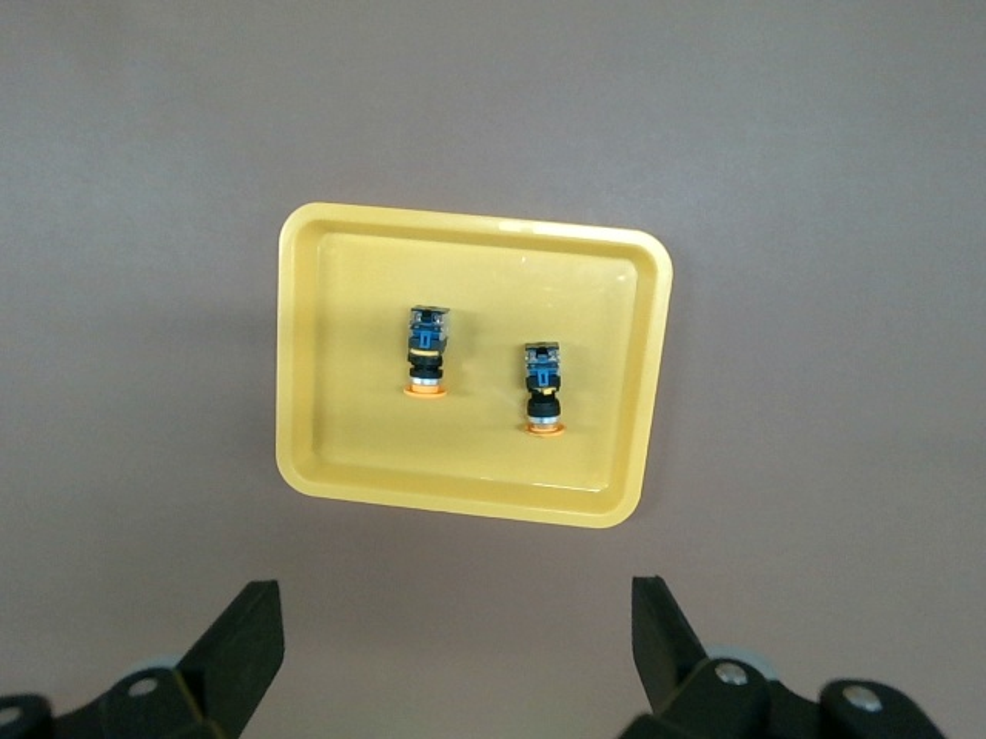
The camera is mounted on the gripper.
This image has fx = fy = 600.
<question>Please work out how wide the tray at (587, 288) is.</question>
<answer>33.0 cm.</answer>
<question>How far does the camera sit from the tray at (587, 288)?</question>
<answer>52.2 cm.</answer>
